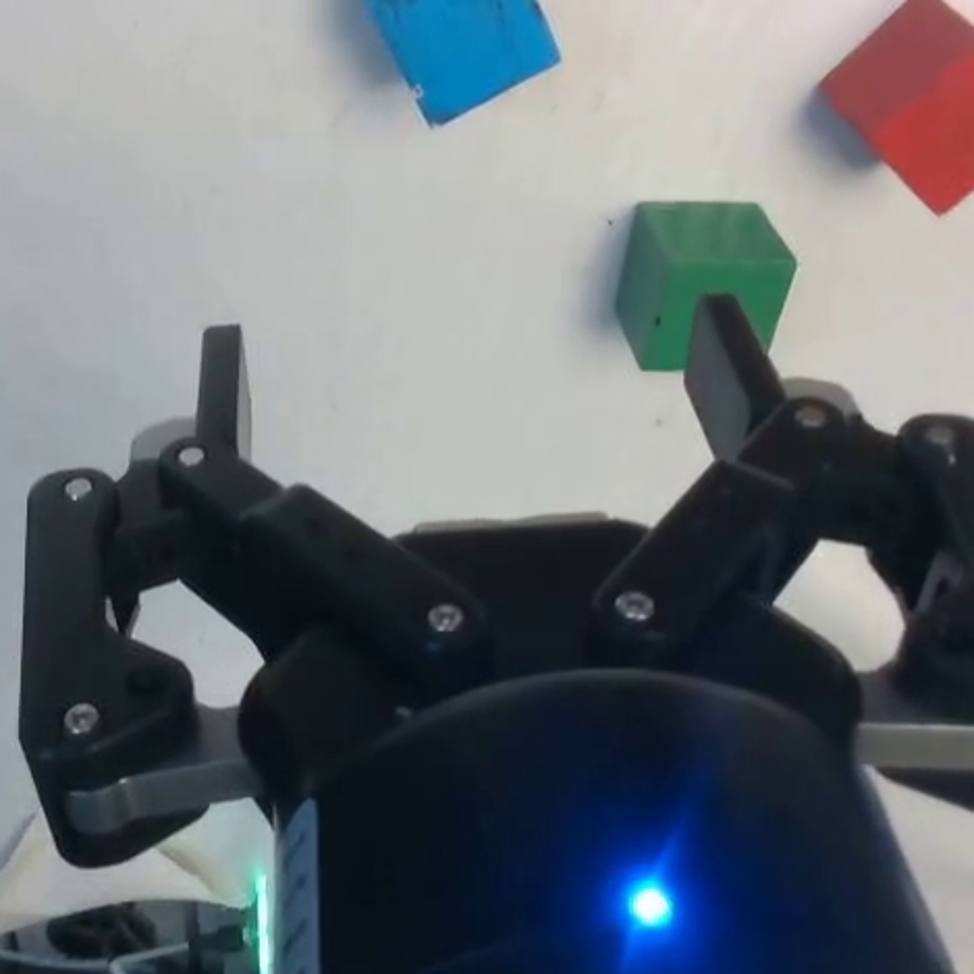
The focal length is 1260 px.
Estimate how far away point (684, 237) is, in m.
0.49
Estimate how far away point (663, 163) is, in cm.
49.9
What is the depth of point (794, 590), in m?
0.65
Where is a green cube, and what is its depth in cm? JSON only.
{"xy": [690, 248], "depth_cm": 48.3}
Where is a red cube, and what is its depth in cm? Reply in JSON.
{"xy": [902, 88], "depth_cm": 44.4}
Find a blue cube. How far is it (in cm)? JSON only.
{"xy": [460, 50], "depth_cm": 41.6}
